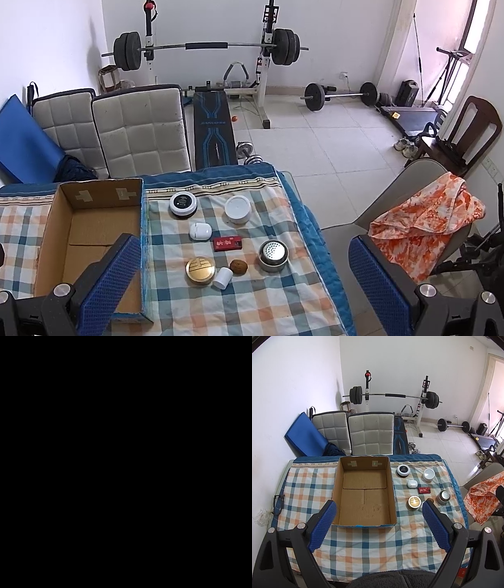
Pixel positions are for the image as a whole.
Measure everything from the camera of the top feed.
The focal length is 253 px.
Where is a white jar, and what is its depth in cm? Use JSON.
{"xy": [237, 210], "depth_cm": 64.1}
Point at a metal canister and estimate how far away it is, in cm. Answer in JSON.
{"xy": [273, 256], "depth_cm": 54.2}
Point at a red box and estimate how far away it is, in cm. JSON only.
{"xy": [228, 244], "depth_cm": 59.9}
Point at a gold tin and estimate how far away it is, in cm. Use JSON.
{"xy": [199, 270], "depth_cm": 52.6}
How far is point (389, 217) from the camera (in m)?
0.87
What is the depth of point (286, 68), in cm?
250.4
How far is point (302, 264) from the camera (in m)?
0.56
